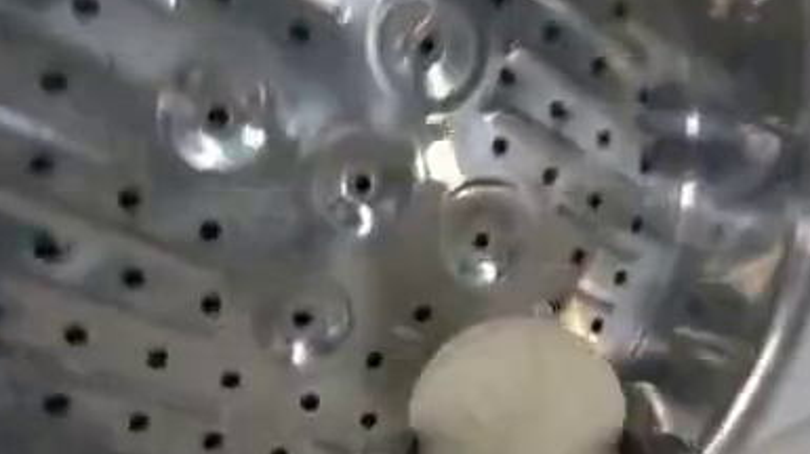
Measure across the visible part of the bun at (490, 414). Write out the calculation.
True size: about 6.5 cm
Edges: (409, 414), (625, 414)
Size in the image = 625 - 409 = 216 px
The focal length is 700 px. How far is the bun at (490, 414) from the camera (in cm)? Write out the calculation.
Distance = focal length * true size / size in the image = 700 * 6.5 / 216 = 21.1 cm
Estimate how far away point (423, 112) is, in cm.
24.2
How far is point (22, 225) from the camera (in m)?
0.201
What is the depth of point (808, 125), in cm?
23.7
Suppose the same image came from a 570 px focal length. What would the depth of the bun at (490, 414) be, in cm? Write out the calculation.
Distance = focal length * true size / size in the image = 570 * 6.5 / 216 = 17.2 cm
